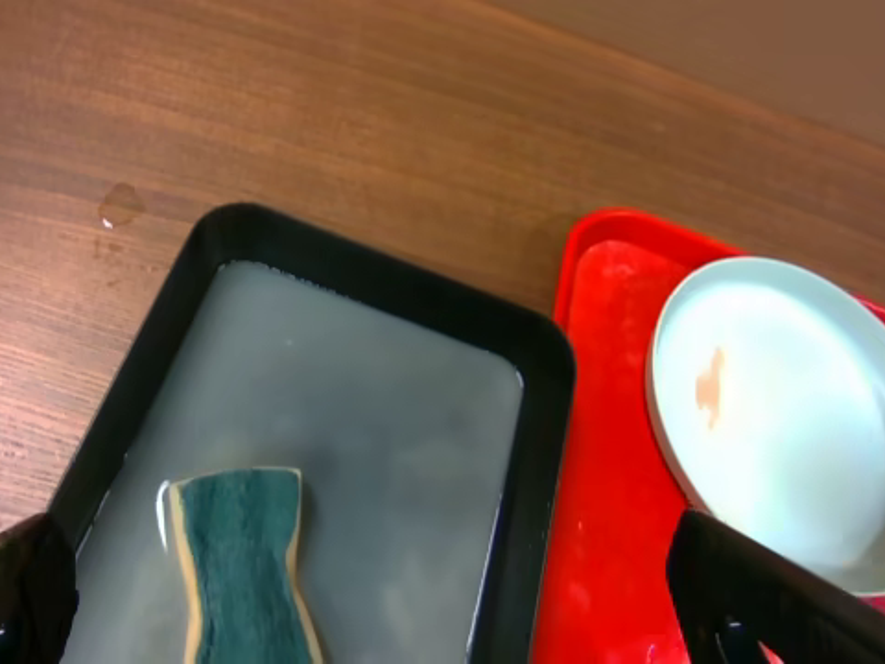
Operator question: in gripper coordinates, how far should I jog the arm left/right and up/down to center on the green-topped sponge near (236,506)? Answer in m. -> left by 0.052 m, down by 0.092 m
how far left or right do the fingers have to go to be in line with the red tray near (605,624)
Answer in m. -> right by 0.109 m
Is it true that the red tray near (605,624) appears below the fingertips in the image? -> yes
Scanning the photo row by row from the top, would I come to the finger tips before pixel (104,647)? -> yes
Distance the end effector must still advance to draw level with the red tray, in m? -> approximately 0.117 m
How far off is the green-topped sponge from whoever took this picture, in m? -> approximately 0.234 m
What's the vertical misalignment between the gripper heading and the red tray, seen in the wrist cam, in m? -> down by 0.169 m
